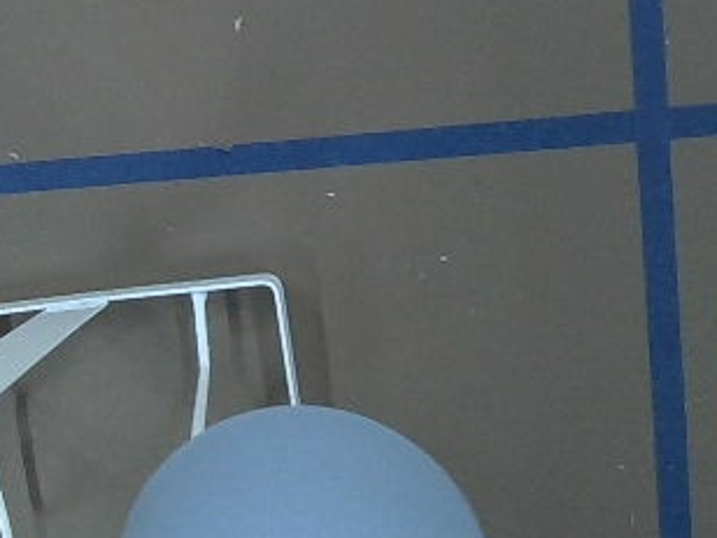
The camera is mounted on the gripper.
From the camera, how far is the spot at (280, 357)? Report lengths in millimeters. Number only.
354
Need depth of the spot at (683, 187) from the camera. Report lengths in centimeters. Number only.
34.7
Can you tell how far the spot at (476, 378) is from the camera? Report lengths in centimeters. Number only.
35.7
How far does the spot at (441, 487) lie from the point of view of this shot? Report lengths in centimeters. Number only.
17.9
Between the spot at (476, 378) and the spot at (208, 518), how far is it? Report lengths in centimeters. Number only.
20.6
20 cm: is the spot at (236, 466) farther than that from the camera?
Nope.
